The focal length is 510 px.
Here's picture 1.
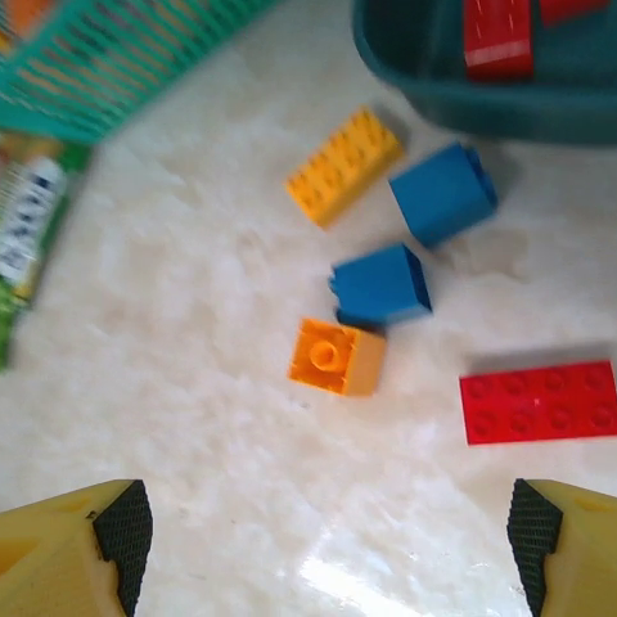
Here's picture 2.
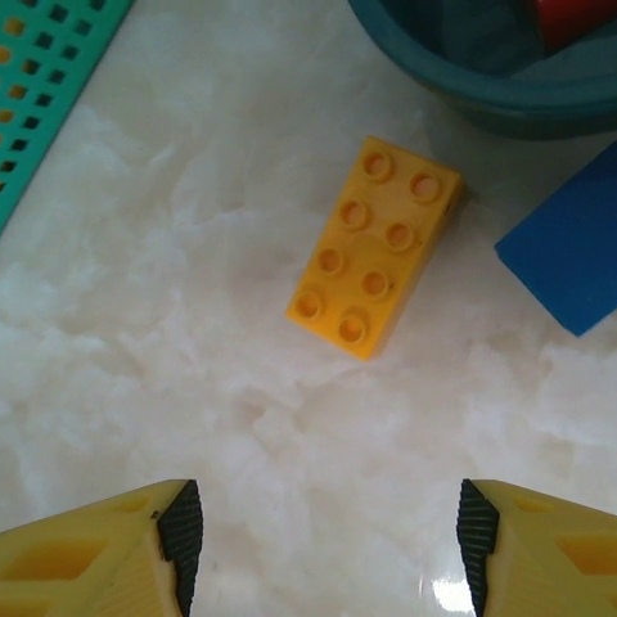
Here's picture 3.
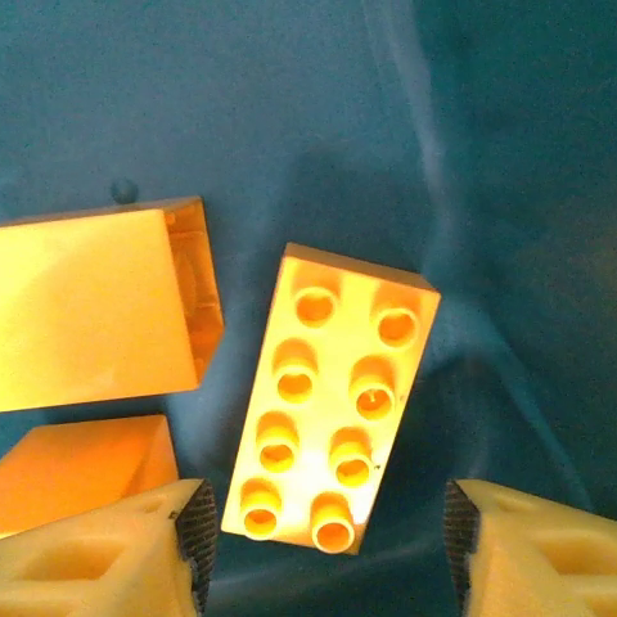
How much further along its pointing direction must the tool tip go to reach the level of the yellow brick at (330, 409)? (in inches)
about 0.7 in

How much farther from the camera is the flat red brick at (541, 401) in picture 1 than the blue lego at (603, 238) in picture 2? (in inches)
3.7 in

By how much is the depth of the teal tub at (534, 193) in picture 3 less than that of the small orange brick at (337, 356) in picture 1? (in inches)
6.1 in

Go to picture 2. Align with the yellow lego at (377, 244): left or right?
right

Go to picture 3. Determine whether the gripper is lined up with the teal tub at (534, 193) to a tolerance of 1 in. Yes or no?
no

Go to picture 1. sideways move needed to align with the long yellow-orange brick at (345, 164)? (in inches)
right 0.4 in

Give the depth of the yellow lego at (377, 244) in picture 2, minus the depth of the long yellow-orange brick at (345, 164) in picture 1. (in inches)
-4.8 in

